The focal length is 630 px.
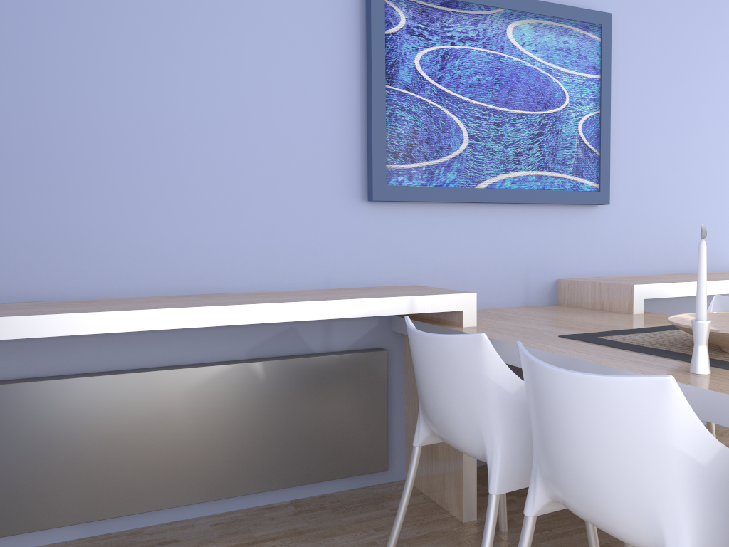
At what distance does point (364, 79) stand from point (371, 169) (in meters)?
0.38

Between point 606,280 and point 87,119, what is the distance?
222 centimetres

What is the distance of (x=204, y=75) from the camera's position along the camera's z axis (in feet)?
7.59

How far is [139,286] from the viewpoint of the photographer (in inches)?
88.9

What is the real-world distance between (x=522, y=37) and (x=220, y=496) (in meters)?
2.28

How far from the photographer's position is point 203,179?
7.64 ft

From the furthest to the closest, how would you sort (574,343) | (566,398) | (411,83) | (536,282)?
(536,282) > (411,83) > (574,343) > (566,398)

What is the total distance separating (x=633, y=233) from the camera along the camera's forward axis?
10.5 ft

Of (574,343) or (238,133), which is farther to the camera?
(238,133)

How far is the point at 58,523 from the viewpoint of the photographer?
83.1 inches

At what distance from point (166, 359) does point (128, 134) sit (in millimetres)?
812

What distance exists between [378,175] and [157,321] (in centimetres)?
109

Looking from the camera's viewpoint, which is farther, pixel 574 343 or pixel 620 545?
pixel 620 545

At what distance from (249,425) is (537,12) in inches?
84.9

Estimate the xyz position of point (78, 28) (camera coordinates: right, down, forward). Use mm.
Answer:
(-969, -829, 2141)

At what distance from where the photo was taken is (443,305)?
7.33ft

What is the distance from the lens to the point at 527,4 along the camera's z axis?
2789 millimetres

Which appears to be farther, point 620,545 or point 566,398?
point 620,545

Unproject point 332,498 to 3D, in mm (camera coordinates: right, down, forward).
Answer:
(-127, 904, 2532)

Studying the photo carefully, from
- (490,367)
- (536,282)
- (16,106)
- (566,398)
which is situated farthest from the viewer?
(536,282)

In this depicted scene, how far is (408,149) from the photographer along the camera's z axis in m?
2.59

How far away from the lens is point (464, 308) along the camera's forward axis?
7.45 feet

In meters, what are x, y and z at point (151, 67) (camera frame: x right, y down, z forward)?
(-0.76, -0.73, 2.24)
